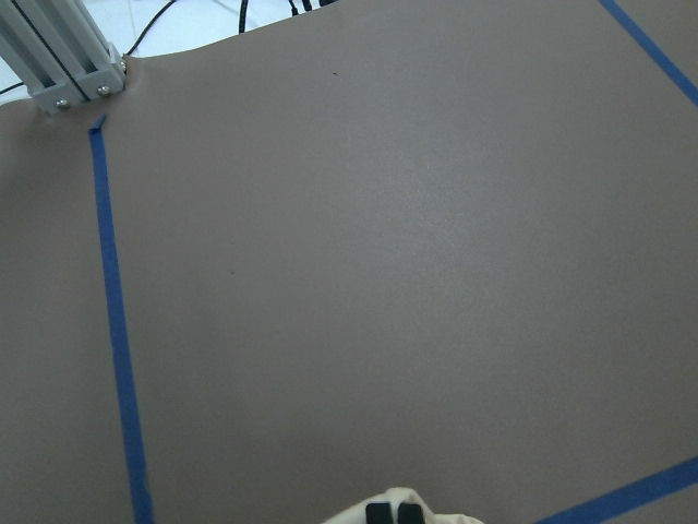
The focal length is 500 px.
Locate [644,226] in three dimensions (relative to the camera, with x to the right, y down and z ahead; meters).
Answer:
(0.171, -0.020, 0.294)

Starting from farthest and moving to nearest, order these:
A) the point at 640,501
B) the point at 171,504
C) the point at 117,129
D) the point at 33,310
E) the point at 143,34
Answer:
the point at 143,34
the point at 117,129
the point at 33,310
the point at 171,504
the point at 640,501

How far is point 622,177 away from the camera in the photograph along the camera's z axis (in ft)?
1.021

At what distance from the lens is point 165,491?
25.7 cm

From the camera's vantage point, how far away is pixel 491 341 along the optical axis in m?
0.273

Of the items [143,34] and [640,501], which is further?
[143,34]

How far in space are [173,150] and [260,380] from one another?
0.187 m

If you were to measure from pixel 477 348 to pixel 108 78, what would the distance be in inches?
12.97

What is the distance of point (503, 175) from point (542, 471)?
6.90 inches

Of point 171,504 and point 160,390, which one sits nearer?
point 171,504

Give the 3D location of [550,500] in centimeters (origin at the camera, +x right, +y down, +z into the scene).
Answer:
(9.3, 11.2, 23.5)

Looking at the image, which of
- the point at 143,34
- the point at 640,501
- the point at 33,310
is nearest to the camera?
the point at 640,501

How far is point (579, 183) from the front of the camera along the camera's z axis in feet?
1.026

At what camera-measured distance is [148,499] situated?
256 mm

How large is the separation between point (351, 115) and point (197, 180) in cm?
11.8

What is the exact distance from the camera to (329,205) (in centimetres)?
32.7

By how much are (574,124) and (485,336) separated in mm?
162

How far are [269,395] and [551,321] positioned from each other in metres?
0.158

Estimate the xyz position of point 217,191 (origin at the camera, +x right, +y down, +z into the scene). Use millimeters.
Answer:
(-90, -47, 343)

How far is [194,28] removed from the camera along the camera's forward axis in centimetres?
59.3

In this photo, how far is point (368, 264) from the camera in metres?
0.304

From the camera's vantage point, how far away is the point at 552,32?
37.6 centimetres

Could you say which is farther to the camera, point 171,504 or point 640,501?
point 171,504
